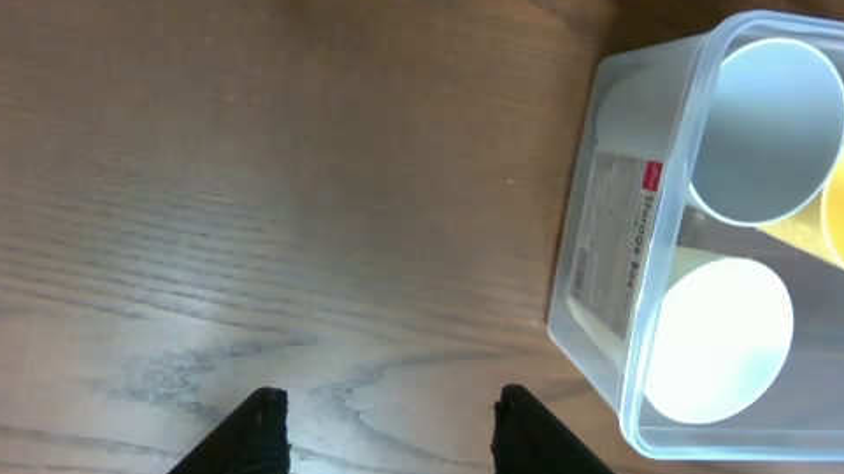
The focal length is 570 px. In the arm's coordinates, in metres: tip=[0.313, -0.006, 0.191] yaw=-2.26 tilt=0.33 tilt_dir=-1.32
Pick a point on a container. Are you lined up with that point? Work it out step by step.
Container: pixel (843, 408)
Where the gripper would land: (297, 206)
Gap right in the image ≈ 0.368 m
Gap up in the image ≈ -0.150 m
Image right, in the arm's axes = (cos(yaw), sin(yaw)) = (cos(-2.26), sin(-2.26)) = (-0.636, -0.772)
Image up, in the arm's axes = (-sin(yaw), cos(yaw)) = (0.772, -0.636)
Move = gap right · image right + gap up · image up = 0.368 · (-0.636, -0.772) + (-0.150) · (0.772, -0.636) = (-0.350, -0.189) m
Target = tip + move = (0.313, -0.006) + (-0.350, -0.189) = (-0.037, -0.195) m
Length of the move = √((-0.350)² + (-0.189)²) = 0.398 m
Lined up (within 0.02 m)? 0.398 ≥ 0.02, so no
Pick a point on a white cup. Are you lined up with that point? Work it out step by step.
White cup: pixel (778, 122)
Where the gripper would land: (297, 206)
Gap right in the image ≈ 0.209 m
Gap up in the image ≈ 0.045 m
Image right, in the arm's axes = (cos(yaw), sin(yaw)) = (cos(-2.26), sin(-2.26)) = (-0.636, -0.772)
Image up, in the arm's axes = (-sin(yaw), cos(yaw)) = (0.772, -0.636)
Move = gap right · image right + gap up · image up = 0.209 · (-0.636, -0.772) + 0.045 · (0.772, -0.636) = (-0.098, -0.190) m
Target = tip + move = (0.313, -0.006) + (-0.098, -0.190) = (0.215, -0.196) m
Length of the move = √((-0.098)² + (-0.190)²) = 0.214 m
Lined up (within 0.02 m)? 0.214 ≥ 0.02, so no
